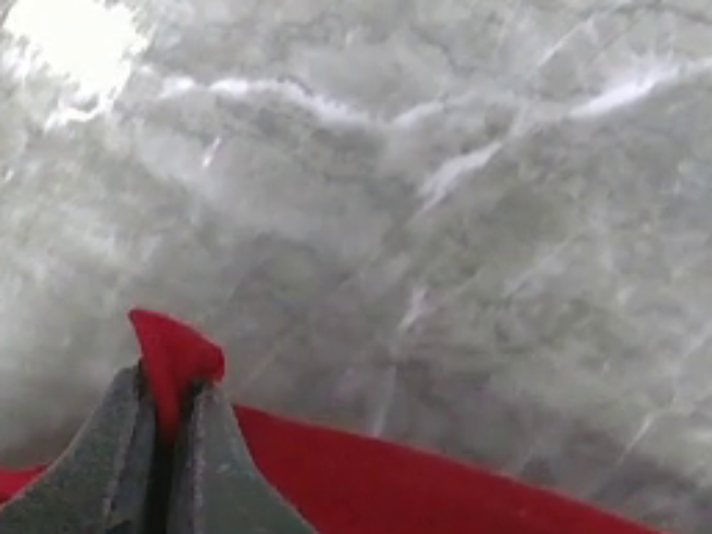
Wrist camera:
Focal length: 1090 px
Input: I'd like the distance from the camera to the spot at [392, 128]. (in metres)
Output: around 0.248 m
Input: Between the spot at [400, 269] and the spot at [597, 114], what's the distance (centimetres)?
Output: around 5.7 cm
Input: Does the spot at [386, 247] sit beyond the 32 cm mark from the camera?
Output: no
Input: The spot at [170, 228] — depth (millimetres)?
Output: around 244 mm
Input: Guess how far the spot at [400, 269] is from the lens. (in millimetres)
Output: around 254 mm
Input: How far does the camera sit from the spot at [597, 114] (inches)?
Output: around 10.0 in
